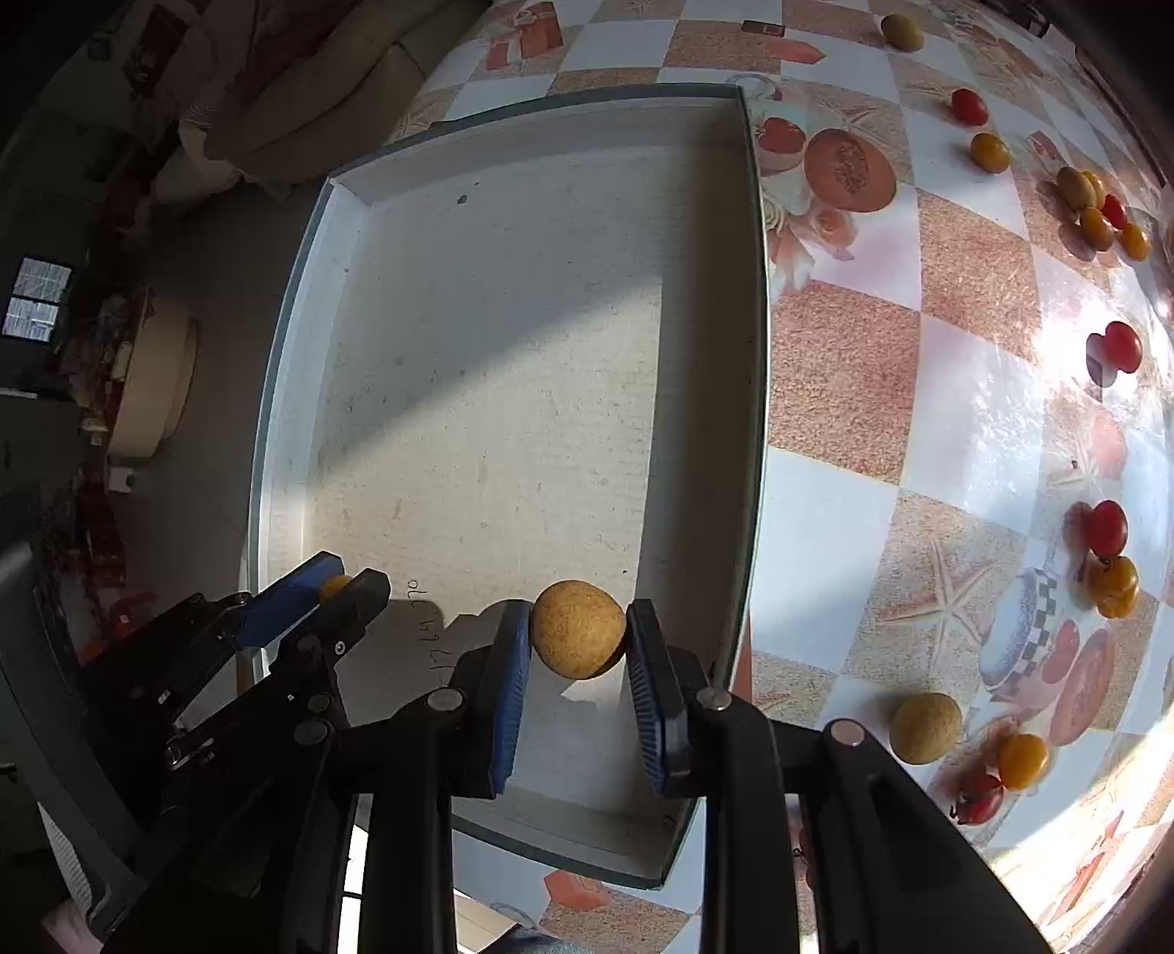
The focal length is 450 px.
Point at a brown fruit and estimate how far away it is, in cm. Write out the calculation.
Location: (577, 624)
Opposite edges: (578, 580), (578, 679)
Apparent size = 679 - 580 = 99 px
True size ≈ 2.6 cm
Depth = focal length · true size / apparent size = 450 · 2.6 / 99 = 11.8 cm
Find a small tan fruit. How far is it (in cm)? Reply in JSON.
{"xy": [927, 723], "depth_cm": 9.8}
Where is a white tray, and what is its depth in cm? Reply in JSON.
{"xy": [515, 382], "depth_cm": 16.6}
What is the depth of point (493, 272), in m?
0.172
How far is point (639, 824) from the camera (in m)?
0.147
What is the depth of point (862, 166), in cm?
12.2
